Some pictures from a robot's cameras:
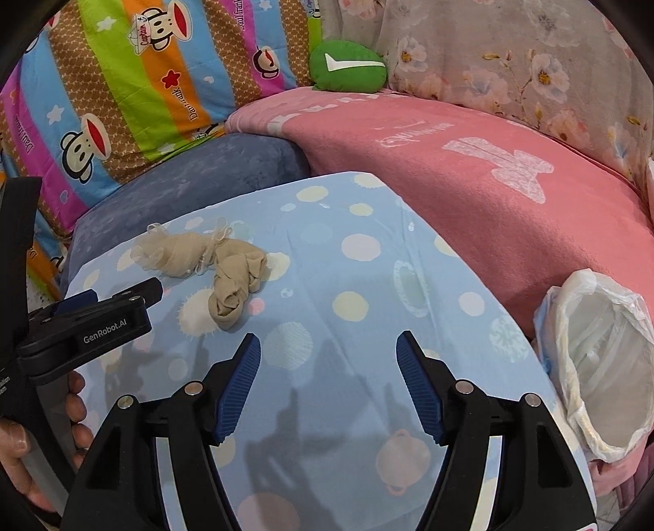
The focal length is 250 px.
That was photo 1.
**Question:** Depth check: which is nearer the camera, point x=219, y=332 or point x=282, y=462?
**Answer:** point x=282, y=462

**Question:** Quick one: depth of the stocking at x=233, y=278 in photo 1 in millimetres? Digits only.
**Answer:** 232

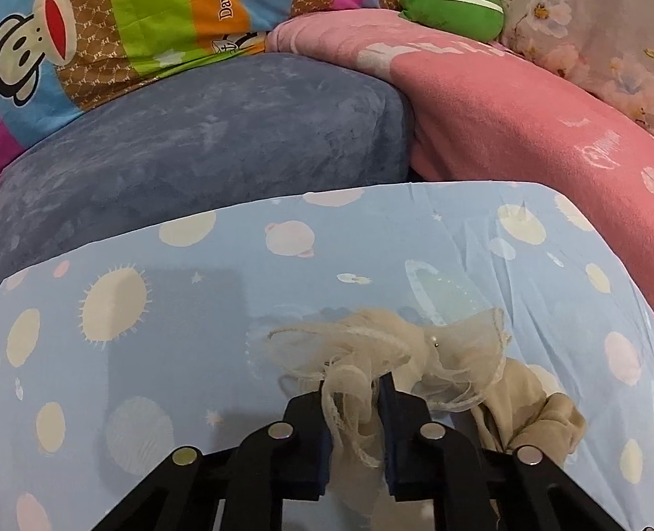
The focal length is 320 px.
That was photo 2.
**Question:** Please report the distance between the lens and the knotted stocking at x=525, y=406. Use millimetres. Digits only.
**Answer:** 116

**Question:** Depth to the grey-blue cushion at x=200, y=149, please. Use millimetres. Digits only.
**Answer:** 337

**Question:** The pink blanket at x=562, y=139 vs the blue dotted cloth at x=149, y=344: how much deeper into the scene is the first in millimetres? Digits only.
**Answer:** 129

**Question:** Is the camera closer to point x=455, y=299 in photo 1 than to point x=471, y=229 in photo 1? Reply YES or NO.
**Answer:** YES

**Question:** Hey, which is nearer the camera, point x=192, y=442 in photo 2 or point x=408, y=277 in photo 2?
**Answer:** point x=192, y=442 in photo 2

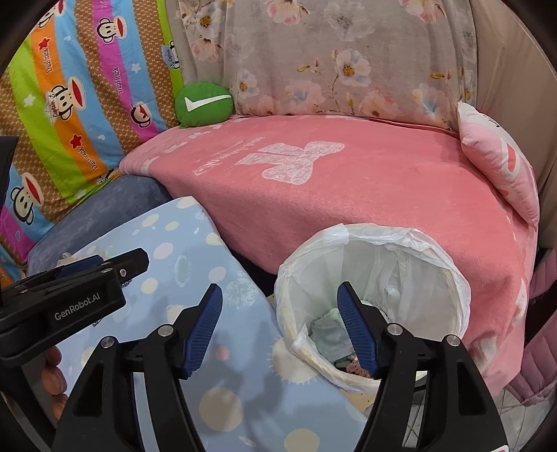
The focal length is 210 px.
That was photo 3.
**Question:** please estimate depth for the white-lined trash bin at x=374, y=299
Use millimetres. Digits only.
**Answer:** 395

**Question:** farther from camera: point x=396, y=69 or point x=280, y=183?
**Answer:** point x=396, y=69

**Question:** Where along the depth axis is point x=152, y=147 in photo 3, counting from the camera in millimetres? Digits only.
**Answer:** 862

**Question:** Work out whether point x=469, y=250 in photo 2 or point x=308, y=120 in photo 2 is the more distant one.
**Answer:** point x=308, y=120 in photo 2

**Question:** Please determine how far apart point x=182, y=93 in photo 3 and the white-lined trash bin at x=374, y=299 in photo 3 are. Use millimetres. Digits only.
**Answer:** 1372

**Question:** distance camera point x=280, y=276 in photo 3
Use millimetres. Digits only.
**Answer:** 273

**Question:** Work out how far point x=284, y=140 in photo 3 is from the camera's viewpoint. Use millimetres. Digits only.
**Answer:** 640

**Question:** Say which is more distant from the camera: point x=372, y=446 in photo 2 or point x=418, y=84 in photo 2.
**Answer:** point x=418, y=84 in photo 2

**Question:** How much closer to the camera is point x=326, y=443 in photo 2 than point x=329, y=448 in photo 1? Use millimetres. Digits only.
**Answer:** 79

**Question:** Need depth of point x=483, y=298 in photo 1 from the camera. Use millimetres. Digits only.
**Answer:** 230

